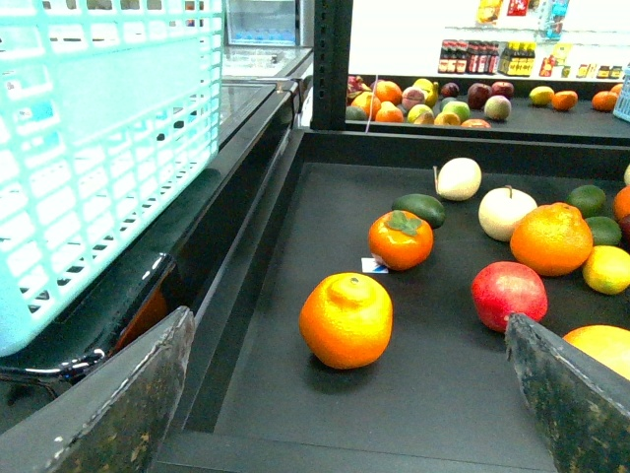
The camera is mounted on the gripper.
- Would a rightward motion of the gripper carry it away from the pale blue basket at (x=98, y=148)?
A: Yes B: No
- A
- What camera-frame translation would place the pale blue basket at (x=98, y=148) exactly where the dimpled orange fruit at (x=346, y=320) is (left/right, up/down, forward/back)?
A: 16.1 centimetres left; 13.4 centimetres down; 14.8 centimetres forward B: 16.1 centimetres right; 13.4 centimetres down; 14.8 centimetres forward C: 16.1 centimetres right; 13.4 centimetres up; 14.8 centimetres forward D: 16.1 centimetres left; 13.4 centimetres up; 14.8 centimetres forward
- B
